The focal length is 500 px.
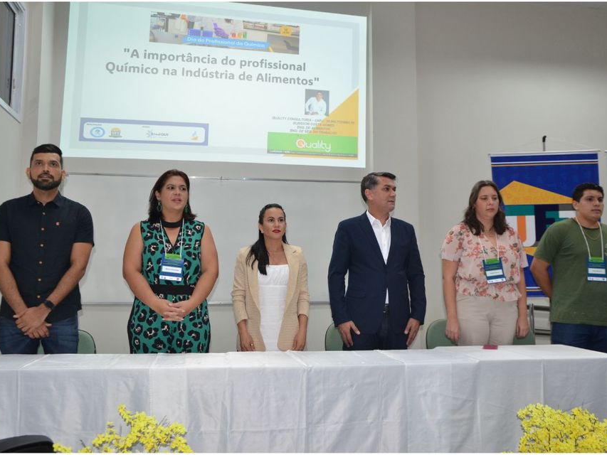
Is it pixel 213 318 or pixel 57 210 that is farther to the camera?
pixel 213 318

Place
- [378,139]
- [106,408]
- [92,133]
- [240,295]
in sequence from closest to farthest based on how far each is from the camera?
[106,408] < [240,295] < [92,133] < [378,139]

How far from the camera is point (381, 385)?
1793mm

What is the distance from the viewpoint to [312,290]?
13.4ft

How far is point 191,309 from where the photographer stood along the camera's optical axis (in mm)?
2306

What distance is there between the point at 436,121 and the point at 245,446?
3.91 metres

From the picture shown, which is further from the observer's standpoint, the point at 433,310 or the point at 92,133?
the point at 433,310

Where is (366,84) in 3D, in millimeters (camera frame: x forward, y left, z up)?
(4163, -517, 1184)

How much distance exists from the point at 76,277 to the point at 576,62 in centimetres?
511

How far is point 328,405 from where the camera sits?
68.9 inches

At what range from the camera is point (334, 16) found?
13.6 feet

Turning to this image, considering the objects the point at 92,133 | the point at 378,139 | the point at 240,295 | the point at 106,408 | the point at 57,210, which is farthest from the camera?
the point at 378,139

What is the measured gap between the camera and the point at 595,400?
75.4 inches

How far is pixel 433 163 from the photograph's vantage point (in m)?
4.82

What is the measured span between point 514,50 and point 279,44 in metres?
2.56

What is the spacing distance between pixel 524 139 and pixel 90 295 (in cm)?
420

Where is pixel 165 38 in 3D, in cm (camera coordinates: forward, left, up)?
(382, 104, 143)

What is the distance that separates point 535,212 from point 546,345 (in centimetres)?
266

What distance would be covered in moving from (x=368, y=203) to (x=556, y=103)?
328 cm

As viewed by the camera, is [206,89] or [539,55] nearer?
[206,89]

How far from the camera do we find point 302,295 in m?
3.02

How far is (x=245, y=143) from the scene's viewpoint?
3905mm

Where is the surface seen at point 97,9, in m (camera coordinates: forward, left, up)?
(3.76, 1.53, 1.62)
